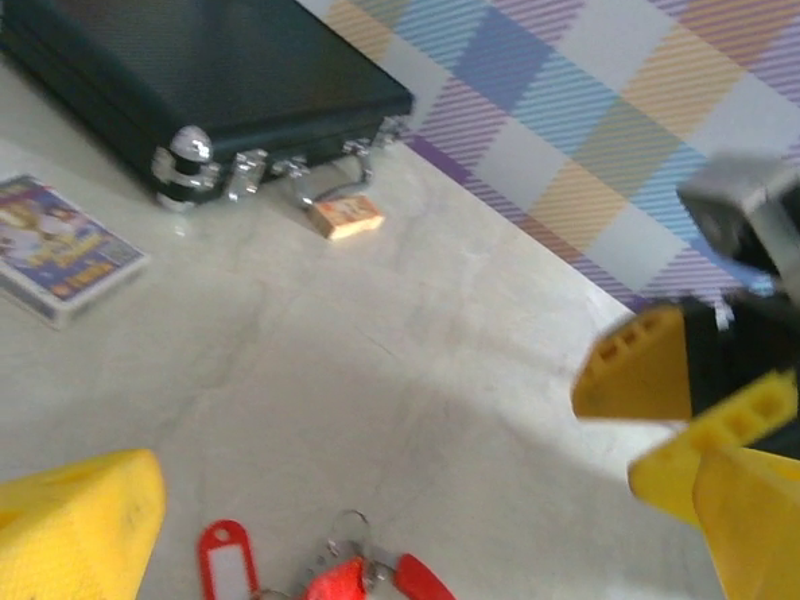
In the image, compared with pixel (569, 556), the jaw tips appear higher.
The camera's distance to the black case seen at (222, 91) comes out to 36.8 centimeters.
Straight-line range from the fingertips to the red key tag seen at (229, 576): 18.4 centimeters.
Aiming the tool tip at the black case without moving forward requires 14.0 centimeters left and 2.8 centimeters up.
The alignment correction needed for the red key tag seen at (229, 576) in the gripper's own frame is 8.4 centimeters left and 14.3 centimeters down.
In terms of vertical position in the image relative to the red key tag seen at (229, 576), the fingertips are further up.
